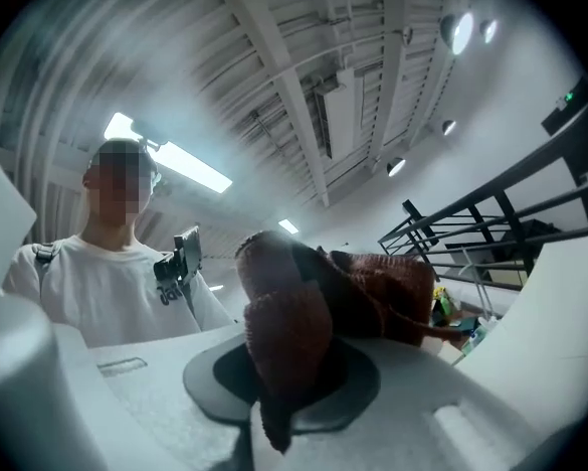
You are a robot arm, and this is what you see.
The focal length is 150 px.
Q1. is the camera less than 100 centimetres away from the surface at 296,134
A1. No

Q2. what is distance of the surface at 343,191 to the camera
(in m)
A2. Approximately 4.681 metres

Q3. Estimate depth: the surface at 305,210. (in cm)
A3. Approximately 490.6 centimetres

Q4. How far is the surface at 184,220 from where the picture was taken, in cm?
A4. Approximately 222.7 centimetres

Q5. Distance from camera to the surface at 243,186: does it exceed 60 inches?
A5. Yes

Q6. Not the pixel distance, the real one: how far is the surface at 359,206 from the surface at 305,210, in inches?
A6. Approximately 67.3 inches

